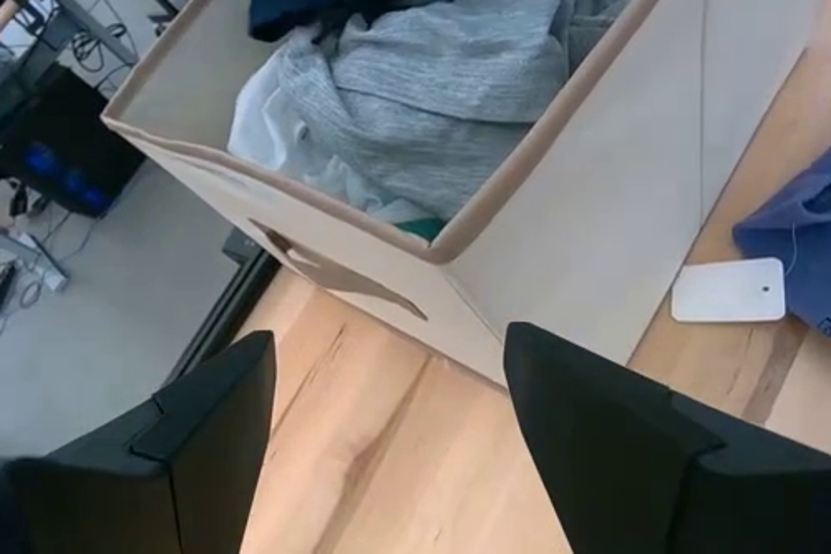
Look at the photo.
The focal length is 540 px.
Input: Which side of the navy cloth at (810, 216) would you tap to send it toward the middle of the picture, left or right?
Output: right
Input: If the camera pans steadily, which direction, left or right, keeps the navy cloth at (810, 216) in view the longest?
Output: right
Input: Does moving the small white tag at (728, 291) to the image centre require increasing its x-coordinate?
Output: no
